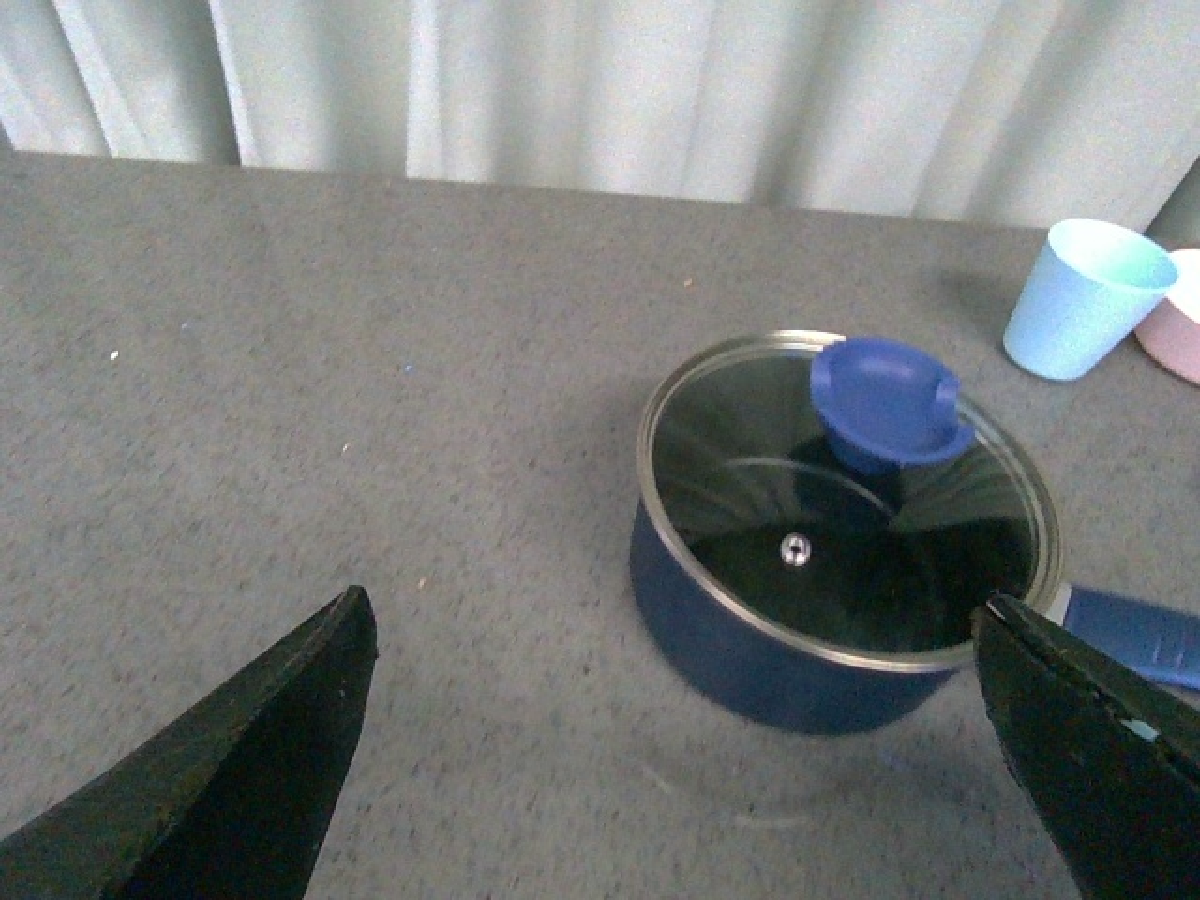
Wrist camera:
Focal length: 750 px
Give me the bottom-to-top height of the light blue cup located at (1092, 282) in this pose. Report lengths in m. 0.082 m
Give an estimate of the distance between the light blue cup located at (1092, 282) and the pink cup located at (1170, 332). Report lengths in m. 0.116 m
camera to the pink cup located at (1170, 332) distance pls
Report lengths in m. 0.496 m
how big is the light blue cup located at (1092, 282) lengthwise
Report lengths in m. 0.102 m
